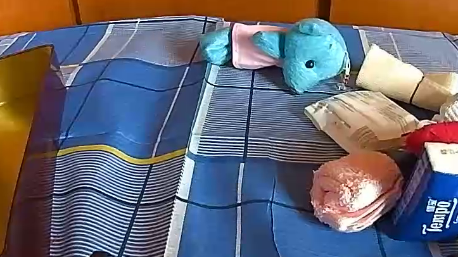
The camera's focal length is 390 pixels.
Operator: Grasp planning: width of the pink cloth at (355, 189)? Answer in metres.
Robot: 0.061
Operator: Which of the blue Tempo tissue pack and the pink cloth at (355, 189) is at the front, depth-wise?
Robot: blue Tempo tissue pack
Operator: Estimate the true distance between the blue Tempo tissue pack at (453, 183) and the blue plush toy at (310, 49). Answer in metres.
Robot: 0.201
